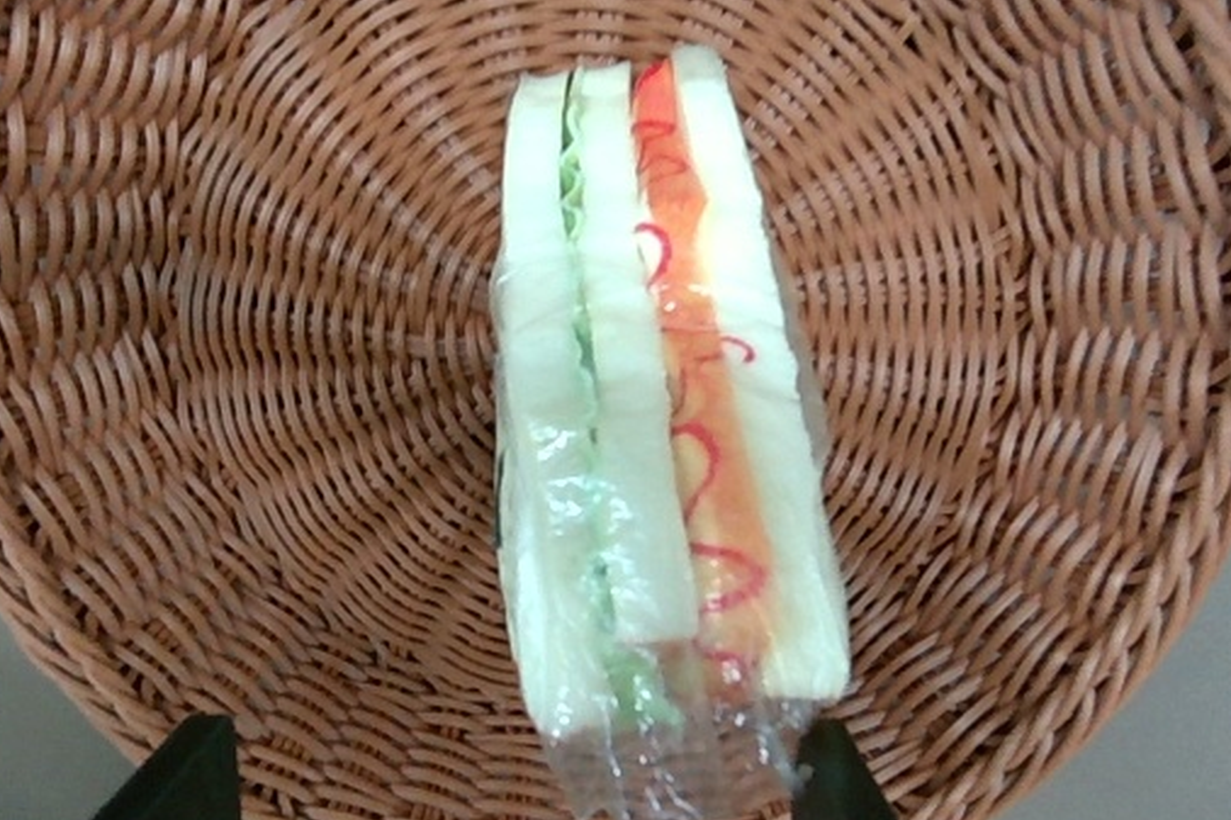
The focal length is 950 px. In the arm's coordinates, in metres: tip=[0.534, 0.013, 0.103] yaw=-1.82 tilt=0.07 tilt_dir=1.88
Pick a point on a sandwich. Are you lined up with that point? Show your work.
Sandwich: at (658, 468)
Spot straight below the gripper: (566, 558)
Gap right in the picture ~ 0.023 m
Gap up in the picture ~ 0.047 m
Picture right, in the arm's axes = (cos(yaw), sin(yaw)) = (cos(-1.82), sin(-1.82)) = (-0.247, -0.969)
Picture up, in the arm's axes = (-sin(yaw), cos(yaw)) = (0.969, -0.247)
Move = gap right * picture right + gap up * picture up = 0.023 * (-0.247, -0.969) + 0.047 * (0.969, -0.247) = (0.040, -0.034) m
New position = tip + move = (0.534, 0.013) + (0.040, -0.034) = (0.574, -0.021) m
Distance to move = sqrt(0.040**2 + (-0.034)**2) = 0.052 m
Lined up (within 0.02 m)? 0.052 >= 0.02, so no
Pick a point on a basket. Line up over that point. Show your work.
Basket: at (173, 322)
Spot straight below the gripper: (566, 558)
Gap right in the picture ~ -0.103 m
Gap up in the picture ~ 0.063 m
Picture right, in the arm's axes = (cos(yaw), sin(yaw)) = (cos(-1.82), sin(-1.82)) = (-0.247, -0.969)
Picture up, in the arm's axes = (-sin(yaw), cos(yaw)) = (0.969, -0.247)
Move = gap right * picture right + gap up * picture up = -0.103 * (-0.247, -0.969) + 0.063 * (0.969, -0.247) = (0.086, 0.084) m
New position = tip + move = (0.534, 0.013) + (0.086, 0.084) = (0.620, 0.097) m
Distance to move = sqrt(0.086**2 + 0.084**2) = 0.120 m
Lined up already (within 0.02 m)? 0.120 >= 0.02, so no
